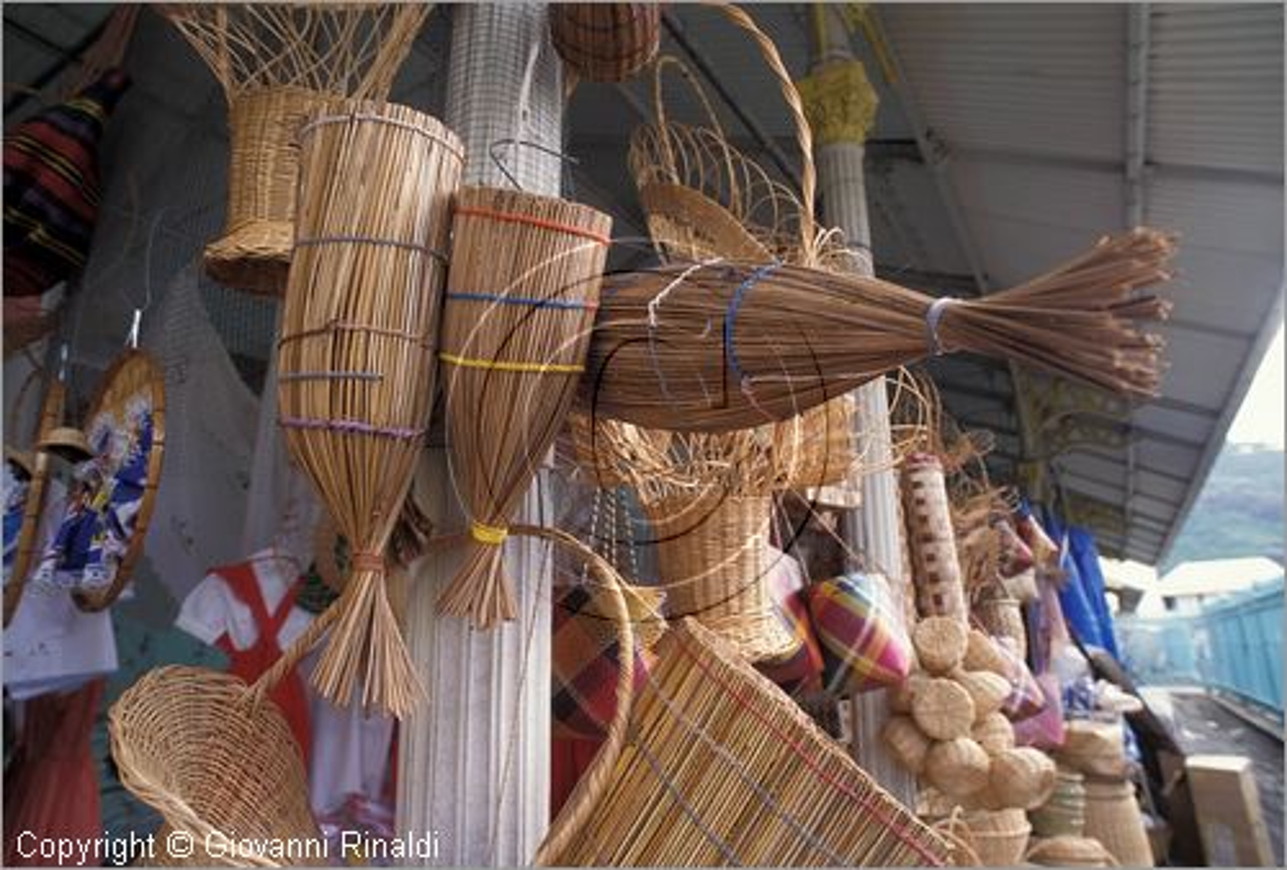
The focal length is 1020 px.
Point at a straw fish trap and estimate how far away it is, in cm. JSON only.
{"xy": [366, 353], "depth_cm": 95.8}
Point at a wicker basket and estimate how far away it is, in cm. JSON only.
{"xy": [722, 570], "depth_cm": 142.7}
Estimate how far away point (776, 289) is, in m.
0.964
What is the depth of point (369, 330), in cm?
96.0
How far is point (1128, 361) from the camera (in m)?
0.846
